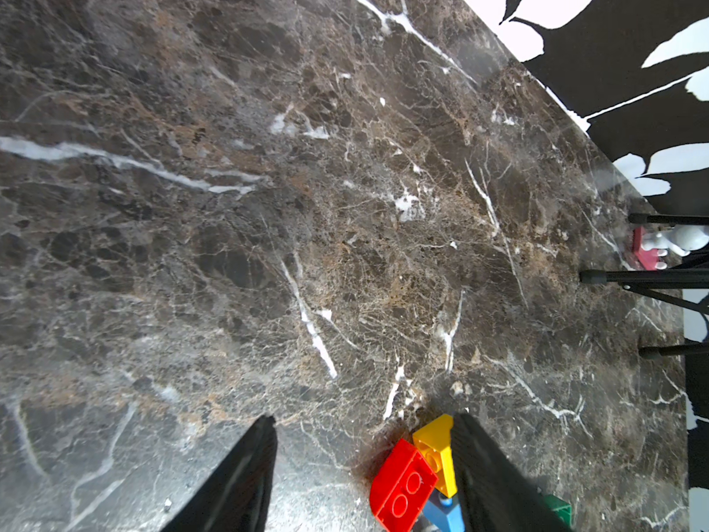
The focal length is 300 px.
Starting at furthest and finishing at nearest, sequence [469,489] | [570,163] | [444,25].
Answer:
[570,163] → [444,25] → [469,489]

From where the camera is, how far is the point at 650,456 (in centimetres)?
45.7

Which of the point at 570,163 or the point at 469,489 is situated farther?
the point at 570,163

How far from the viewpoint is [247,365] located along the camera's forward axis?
185mm

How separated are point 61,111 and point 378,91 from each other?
206mm

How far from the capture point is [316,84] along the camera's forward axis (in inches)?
8.74

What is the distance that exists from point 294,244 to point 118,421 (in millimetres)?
127

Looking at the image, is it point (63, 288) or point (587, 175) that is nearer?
point (63, 288)

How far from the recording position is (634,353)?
1.511ft

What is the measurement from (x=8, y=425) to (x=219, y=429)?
0.087m

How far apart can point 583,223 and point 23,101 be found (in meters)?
0.554

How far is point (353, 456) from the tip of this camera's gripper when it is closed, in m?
0.142

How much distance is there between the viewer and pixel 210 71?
0.611ft

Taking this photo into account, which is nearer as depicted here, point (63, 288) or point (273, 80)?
point (63, 288)

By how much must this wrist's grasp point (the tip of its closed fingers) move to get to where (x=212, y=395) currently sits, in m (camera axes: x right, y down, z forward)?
(-0.083, 0.022, 0.078)

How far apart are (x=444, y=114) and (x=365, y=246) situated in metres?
0.160

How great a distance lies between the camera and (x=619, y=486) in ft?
1.319

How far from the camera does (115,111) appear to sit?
16.1 centimetres

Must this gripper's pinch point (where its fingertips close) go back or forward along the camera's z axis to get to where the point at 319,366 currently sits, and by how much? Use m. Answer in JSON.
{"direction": "forward", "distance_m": 0.111}

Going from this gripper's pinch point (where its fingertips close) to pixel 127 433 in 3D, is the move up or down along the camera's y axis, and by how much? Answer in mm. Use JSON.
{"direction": "down", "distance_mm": 32}

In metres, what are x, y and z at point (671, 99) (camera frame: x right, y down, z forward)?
(0.429, -0.209, 0.389)

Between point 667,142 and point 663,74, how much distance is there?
133 mm

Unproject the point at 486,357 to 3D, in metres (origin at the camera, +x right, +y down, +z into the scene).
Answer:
(0.129, 0.084, 0.291)

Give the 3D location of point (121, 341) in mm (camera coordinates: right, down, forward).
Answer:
(-120, 36, 156)

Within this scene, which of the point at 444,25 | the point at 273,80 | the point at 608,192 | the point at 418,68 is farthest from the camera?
the point at 608,192

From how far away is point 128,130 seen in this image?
0.164 metres

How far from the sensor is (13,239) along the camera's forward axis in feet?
0.458
